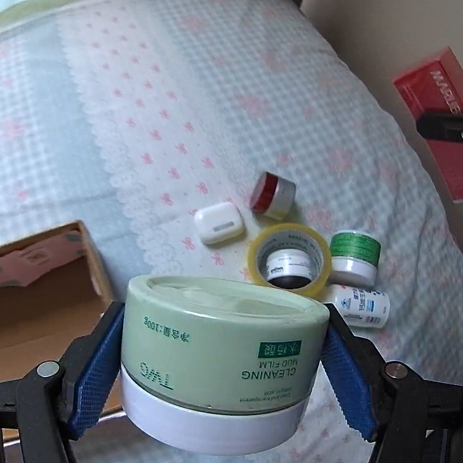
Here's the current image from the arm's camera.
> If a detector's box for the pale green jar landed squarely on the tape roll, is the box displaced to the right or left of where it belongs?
right
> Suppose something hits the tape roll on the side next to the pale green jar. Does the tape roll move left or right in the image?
right
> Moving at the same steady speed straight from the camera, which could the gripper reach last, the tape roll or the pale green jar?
the tape roll
